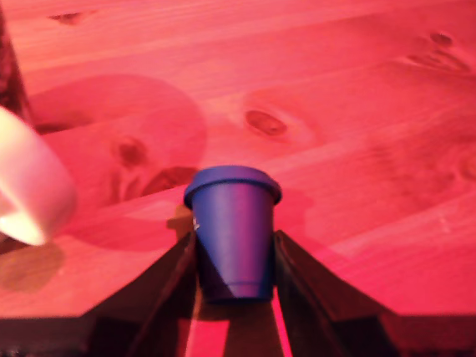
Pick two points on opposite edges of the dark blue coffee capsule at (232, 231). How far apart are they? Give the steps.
Real size ≈ 4.4 cm
Opposite edges: (232, 165), (232, 303)
Apparent size = 303 - 165 = 138 px
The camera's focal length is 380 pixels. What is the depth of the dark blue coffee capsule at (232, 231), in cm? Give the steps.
Distance = focal length · real size / apparent size = 380 · 4.4 / 138 = 12.1 cm
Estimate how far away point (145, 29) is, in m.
0.228
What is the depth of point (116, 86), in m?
0.196
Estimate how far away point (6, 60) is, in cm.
10.8
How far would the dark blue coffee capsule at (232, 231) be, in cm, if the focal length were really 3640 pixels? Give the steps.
Distance = focal length · real size / apparent size = 3640 · 4.4 / 138 = 116.1 cm
